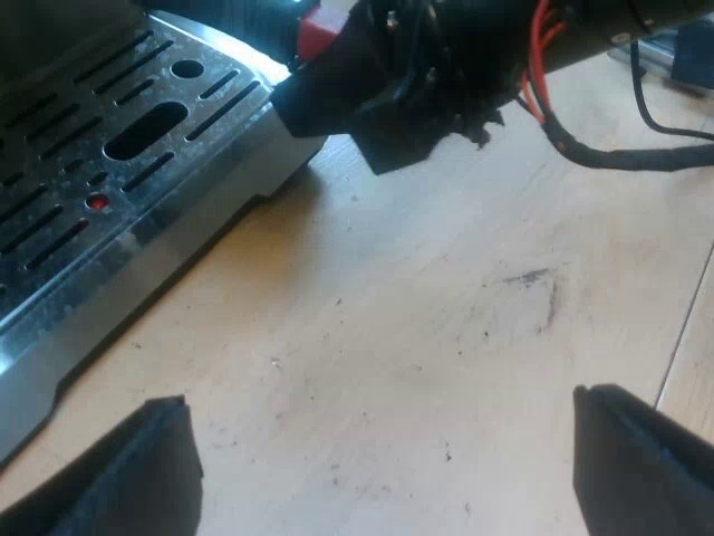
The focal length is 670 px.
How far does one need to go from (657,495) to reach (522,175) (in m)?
0.400

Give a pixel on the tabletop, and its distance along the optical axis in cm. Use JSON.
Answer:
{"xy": [686, 324], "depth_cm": 40.5}

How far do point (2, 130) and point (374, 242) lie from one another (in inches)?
8.20

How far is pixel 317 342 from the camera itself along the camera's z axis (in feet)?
1.190

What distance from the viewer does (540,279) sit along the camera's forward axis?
41.2 centimetres

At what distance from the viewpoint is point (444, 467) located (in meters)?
0.328

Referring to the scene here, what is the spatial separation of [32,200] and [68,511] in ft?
0.925

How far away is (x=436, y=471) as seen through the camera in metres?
0.326

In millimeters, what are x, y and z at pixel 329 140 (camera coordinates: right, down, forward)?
(-25, -100, 467)

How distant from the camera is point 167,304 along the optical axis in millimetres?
365

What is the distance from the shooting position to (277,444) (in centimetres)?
32.4

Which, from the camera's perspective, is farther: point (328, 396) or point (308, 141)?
point (308, 141)

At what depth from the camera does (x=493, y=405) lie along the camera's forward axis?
1.158 feet

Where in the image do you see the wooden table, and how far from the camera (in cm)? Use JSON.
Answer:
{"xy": [424, 313], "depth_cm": 38.5}

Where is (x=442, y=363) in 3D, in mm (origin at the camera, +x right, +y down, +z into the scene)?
(41, 42, 365)

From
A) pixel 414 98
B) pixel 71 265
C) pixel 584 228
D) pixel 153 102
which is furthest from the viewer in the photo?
pixel 584 228

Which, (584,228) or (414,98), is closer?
(414,98)

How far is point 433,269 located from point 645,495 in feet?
1.033

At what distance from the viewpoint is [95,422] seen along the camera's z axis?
0.319m

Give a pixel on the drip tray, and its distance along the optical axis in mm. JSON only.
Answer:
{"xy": [67, 279], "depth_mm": 302}

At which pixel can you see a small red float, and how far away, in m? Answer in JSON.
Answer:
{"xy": [98, 202], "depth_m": 0.330}
